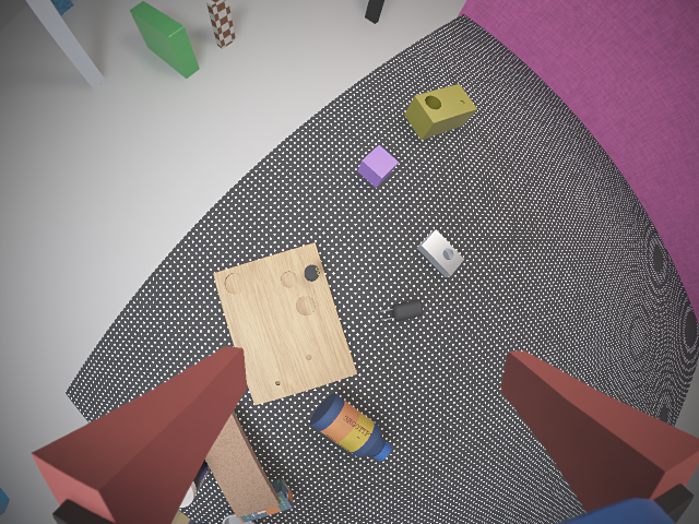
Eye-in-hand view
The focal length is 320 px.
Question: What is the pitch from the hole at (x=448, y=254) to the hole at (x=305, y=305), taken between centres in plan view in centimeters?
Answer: 22

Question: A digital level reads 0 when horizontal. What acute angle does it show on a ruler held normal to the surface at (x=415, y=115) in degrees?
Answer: 0

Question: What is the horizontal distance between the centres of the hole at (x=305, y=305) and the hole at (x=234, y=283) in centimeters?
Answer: 11

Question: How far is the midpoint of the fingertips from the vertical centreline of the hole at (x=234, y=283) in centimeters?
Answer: 14

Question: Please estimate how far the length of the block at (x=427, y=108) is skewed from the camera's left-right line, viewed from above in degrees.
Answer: 28

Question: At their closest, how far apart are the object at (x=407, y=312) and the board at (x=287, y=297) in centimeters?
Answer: 6

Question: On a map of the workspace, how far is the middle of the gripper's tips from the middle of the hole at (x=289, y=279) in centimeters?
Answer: 8

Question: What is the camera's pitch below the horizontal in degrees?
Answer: 78

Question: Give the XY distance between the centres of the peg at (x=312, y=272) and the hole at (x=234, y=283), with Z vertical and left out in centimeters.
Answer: 11

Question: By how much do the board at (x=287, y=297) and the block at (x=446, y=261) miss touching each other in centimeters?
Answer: 15

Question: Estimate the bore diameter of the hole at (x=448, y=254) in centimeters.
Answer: 2

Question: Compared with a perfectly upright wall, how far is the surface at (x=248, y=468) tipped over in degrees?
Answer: 79

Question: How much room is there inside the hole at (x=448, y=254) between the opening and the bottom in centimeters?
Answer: 2

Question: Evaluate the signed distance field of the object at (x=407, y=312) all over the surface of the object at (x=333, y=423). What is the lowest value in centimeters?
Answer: 12

